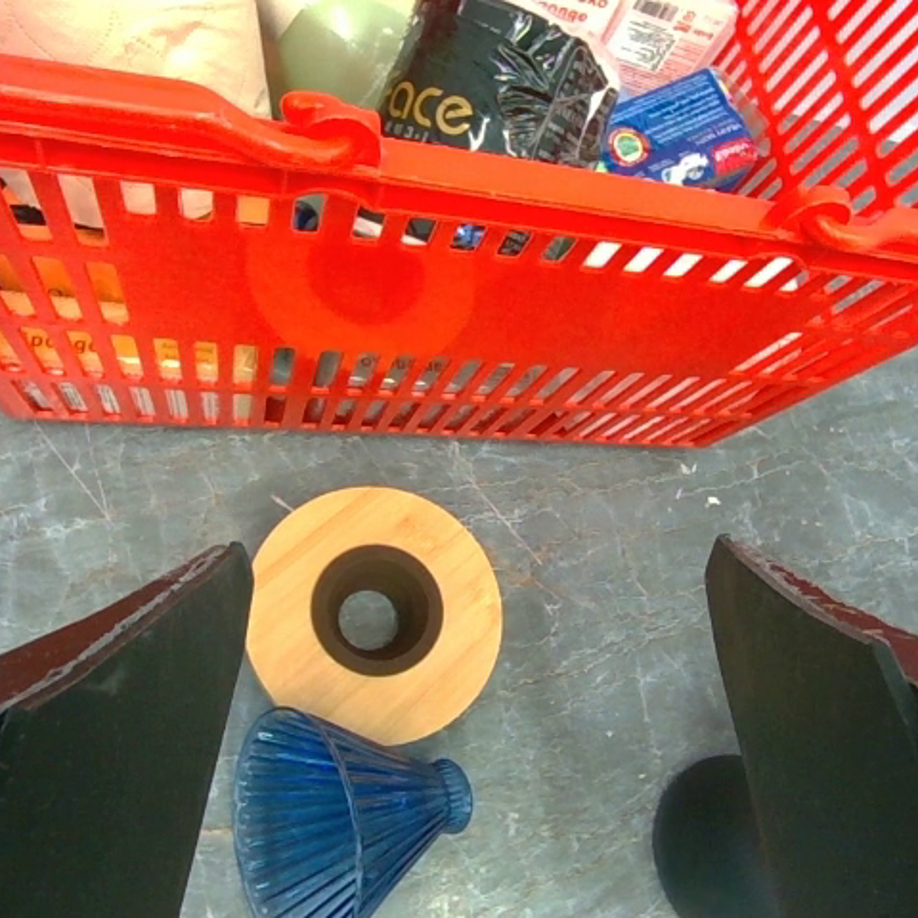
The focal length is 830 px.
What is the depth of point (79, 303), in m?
0.274
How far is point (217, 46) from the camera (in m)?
0.297
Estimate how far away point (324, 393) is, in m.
0.365
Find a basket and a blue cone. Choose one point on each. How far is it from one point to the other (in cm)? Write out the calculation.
Basket: pixel (687, 305), depth ≈ 31.0 cm
Blue cone: pixel (343, 808), depth ≈ 29.9 cm
Offset in the image plane ≈ 22.4 cm
Depth offset = 31.0 − 29.9 = 1.1 cm
Straight-line distance = √(offset in the image plane² + depth offset²) = √(22.4² + 1.1²) = 22.4 cm
